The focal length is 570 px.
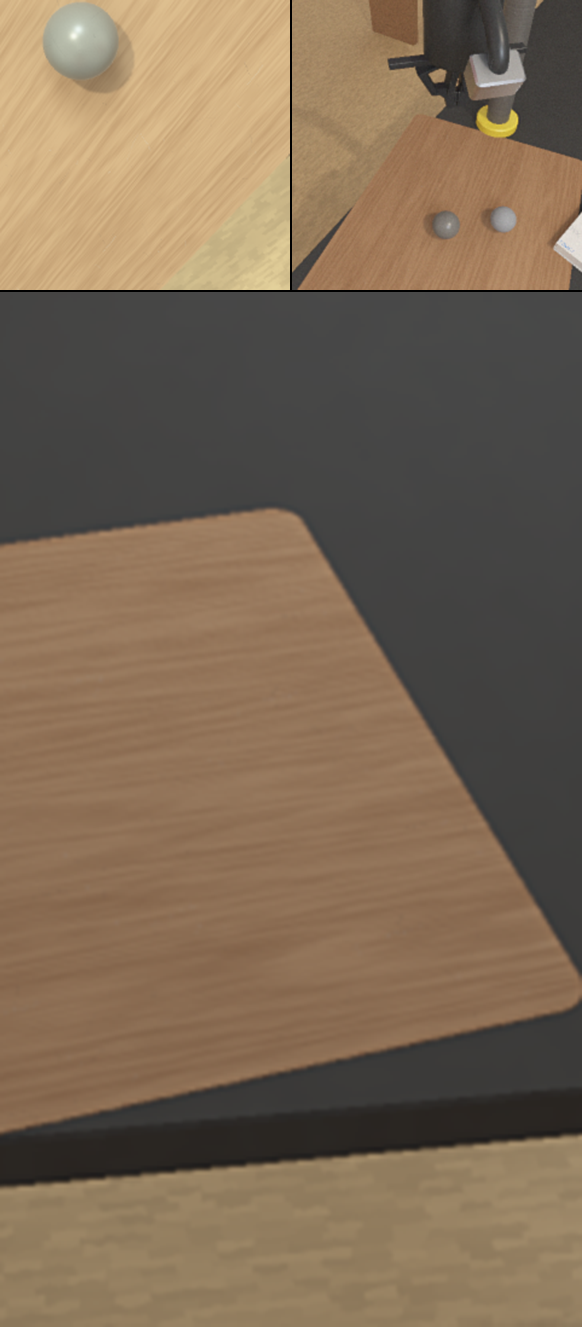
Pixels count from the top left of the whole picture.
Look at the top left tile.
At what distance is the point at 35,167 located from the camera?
1.317ft

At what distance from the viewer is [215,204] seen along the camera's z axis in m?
0.426

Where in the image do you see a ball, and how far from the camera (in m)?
[80, 41], 0.323 m

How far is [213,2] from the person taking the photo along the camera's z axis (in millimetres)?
367

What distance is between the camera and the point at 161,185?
416 mm

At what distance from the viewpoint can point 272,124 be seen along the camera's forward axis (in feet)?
1.328
